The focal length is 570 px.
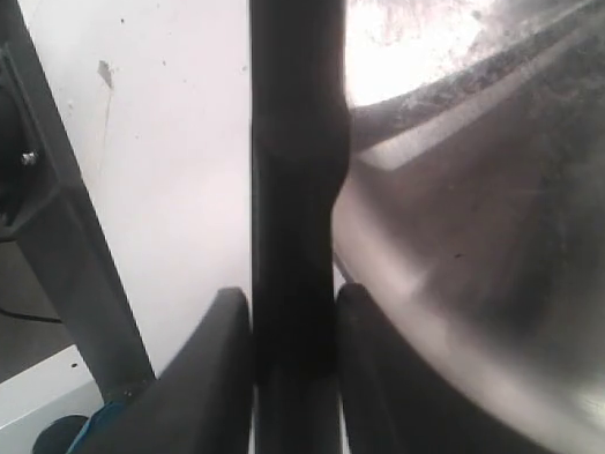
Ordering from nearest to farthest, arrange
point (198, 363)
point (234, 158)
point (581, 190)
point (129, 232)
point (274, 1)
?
point (198, 363) → point (274, 1) → point (581, 190) → point (234, 158) → point (129, 232)

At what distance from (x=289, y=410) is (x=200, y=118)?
172 millimetres

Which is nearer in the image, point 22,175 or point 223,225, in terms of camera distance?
point 223,225

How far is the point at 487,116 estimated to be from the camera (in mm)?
158

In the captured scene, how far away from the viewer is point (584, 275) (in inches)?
5.81

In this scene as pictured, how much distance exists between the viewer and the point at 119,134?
30.6cm

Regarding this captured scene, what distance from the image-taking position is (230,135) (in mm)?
241

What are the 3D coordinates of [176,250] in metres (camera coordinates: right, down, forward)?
(-0.063, 0.011, 0.280)

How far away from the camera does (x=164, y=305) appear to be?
0.293 metres

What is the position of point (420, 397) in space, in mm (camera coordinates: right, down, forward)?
(16, 23, 79)

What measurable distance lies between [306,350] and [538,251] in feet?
0.254

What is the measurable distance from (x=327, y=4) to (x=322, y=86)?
17mm

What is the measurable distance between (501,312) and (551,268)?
2.0 centimetres

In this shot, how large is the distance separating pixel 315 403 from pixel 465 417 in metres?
0.043

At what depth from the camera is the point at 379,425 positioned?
0.077m

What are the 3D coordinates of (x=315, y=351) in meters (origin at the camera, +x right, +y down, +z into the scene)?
(0.003, 0.024, 0.112)

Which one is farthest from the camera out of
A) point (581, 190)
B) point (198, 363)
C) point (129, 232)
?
point (129, 232)

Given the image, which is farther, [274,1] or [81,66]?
[81,66]

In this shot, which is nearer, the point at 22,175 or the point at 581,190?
the point at 581,190

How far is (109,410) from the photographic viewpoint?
0.523 metres

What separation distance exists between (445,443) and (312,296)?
48 mm

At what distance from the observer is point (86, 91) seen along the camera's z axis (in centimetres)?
32.7

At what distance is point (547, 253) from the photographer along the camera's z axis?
153mm
